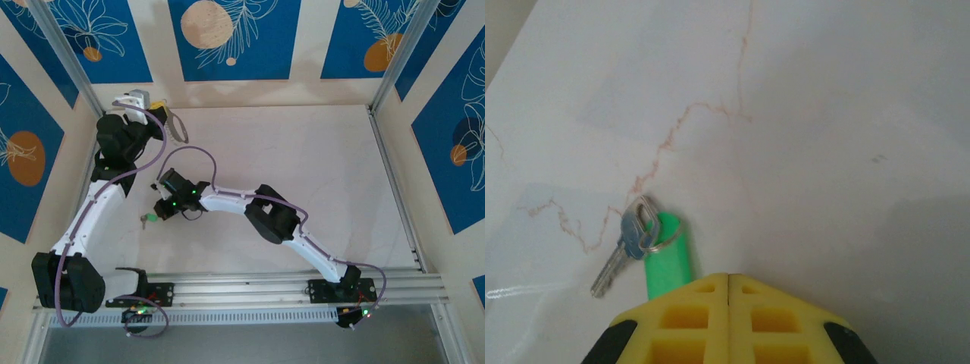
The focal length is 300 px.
Q1. Ignoring left-right and up-down, how far ahead of the fingers along the gripper's pointing direction is the keys at x=644, y=246 in cm? Just the number.
A1. 2.1

Q2. Would the hand remain short of the green tag at x=667, y=262 following a 3 centimetres forward move along its axis?
A2. no

Q3. The green tag at x=667, y=262, relative to the gripper: left side or right side?
A3. left

Q4. what sideways move puts the gripper in line with the keys at x=644, y=246 in cm? Just the number. Count right as positive.
A4. -3.3

